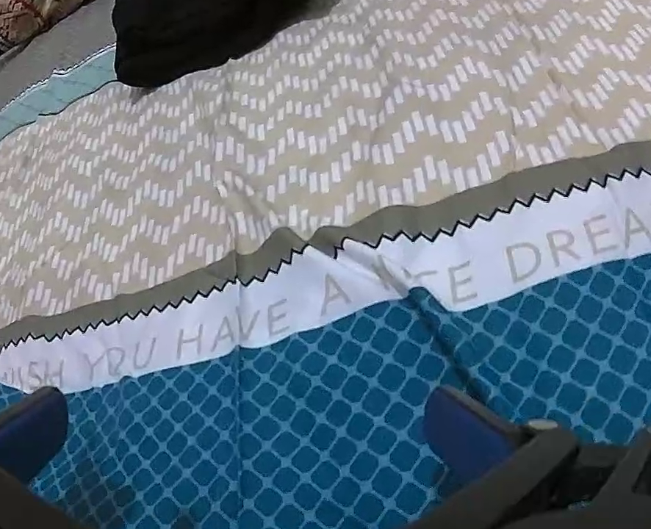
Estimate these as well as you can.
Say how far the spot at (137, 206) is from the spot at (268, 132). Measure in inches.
About 3.8 in.
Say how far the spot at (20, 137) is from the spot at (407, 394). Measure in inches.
About 17.8 in.
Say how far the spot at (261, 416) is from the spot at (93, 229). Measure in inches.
About 7.8 in.
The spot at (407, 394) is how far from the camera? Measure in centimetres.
About 19.9 cm.
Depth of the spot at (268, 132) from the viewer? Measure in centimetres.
About 32.7 cm.
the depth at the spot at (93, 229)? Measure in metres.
About 0.339 m.
